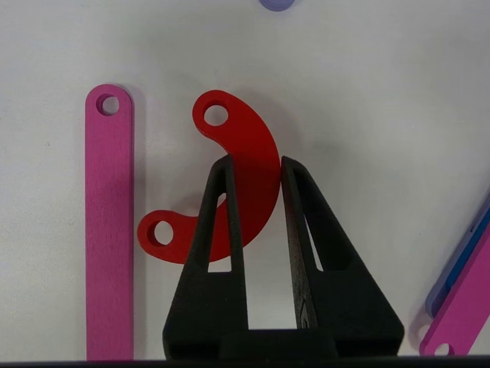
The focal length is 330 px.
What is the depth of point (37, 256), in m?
0.14
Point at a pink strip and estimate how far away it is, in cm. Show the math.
Pixel: (107, 128)
Opposite edges: (86, 222), (132, 222)
Size in pixels = 132 − 86 = 46 px
Actual size ≈ 1.9 cm
Depth = focal length × actual size / size in pixels = 330 × 1.9 / 46 = 13.6 cm
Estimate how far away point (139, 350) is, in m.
0.14
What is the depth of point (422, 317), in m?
0.15
